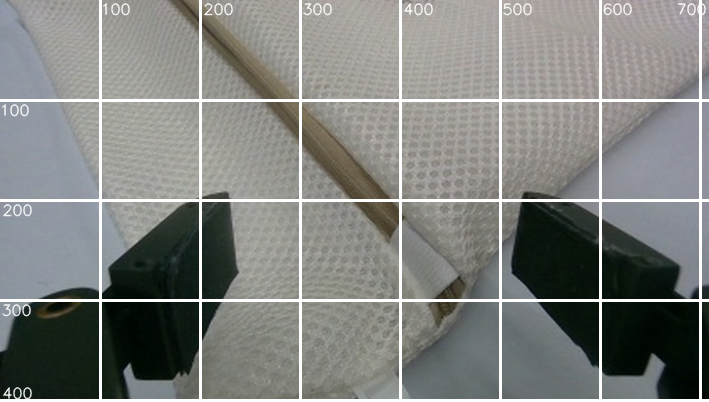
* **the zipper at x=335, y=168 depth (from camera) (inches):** 5.2
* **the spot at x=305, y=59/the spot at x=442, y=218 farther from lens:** spot at x=305, y=59
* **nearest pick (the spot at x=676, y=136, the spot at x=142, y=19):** spot at x=676, y=136
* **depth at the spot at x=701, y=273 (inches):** 4.5
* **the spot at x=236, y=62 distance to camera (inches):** 6.6
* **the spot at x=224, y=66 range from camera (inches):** 6.7
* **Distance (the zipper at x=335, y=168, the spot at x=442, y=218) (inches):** 1.7
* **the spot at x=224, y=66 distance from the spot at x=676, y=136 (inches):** 7.6
